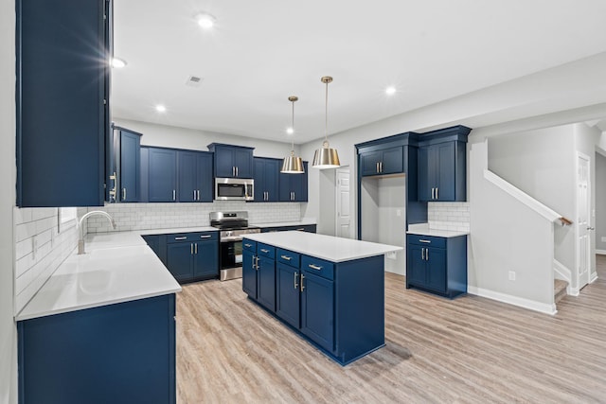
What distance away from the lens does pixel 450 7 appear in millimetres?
2125

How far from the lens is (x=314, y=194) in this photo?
661cm

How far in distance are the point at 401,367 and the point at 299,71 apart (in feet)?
9.86

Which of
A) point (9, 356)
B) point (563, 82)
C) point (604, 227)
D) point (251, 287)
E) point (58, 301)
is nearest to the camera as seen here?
point (9, 356)

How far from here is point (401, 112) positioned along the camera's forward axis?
14.9 feet

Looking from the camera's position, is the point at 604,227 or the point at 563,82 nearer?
the point at 563,82

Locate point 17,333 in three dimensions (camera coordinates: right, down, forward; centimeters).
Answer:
(-126, 58, 130)

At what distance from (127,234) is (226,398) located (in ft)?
11.0

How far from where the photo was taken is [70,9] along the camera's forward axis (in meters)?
1.37

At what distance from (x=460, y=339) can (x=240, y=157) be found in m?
4.50

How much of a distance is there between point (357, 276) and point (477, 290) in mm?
2729

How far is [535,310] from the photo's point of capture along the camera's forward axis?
370 centimetres

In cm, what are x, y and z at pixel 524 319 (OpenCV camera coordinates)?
(258, 137, 344)

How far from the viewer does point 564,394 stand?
2121 millimetres

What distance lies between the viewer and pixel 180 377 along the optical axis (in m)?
2.35

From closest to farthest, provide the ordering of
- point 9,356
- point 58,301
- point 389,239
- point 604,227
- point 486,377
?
point 9,356 < point 58,301 < point 486,377 < point 389,239 < point 604,227

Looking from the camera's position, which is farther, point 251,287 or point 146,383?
point 251,287

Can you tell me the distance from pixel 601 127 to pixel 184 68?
6918mm

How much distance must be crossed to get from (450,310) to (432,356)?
50.7 inches

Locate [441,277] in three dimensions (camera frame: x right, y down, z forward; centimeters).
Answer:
(195, 106, 413)

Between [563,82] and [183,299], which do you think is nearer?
[563,82]

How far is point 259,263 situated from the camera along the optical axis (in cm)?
366

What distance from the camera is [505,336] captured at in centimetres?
302
